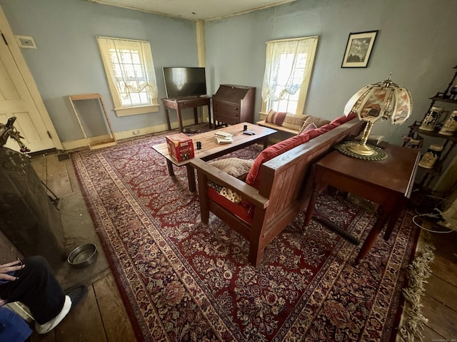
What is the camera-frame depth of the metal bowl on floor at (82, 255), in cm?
140.4
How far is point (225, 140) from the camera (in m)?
2.311
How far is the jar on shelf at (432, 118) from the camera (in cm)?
171.5
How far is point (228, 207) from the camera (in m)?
1.350
